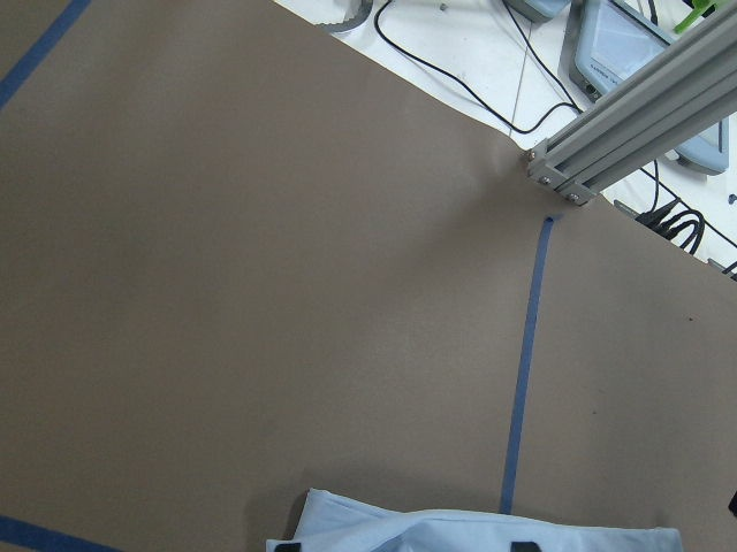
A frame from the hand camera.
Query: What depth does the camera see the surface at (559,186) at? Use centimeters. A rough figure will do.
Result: About 49 cm from the camera.
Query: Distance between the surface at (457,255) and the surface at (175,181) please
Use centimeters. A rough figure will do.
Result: They're about 22 cm apart.
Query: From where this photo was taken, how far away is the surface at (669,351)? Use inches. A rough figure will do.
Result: Looks like 20 in.
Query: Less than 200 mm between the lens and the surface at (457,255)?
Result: no
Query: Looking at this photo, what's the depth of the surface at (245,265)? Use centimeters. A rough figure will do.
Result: 35 cm.
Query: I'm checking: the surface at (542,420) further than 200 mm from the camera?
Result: yes
